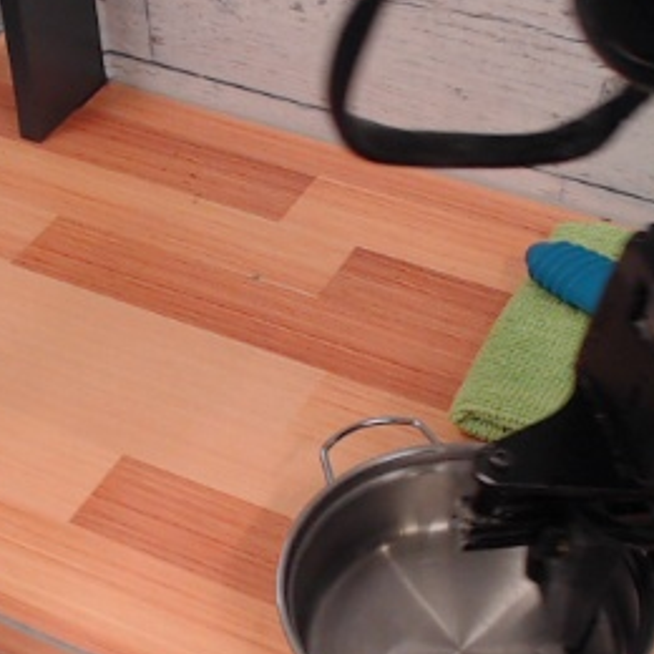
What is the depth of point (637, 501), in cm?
39.0
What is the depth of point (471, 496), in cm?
38.1
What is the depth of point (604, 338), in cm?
37.9
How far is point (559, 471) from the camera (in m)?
0.368
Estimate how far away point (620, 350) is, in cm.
37.2
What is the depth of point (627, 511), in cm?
38.7
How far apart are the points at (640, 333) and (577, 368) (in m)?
0.033
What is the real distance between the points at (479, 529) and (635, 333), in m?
0.061
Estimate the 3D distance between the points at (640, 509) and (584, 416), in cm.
2.9
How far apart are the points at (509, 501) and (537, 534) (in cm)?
1.2
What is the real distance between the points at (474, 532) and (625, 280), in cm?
7.2
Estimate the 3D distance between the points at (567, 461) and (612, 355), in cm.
2.9
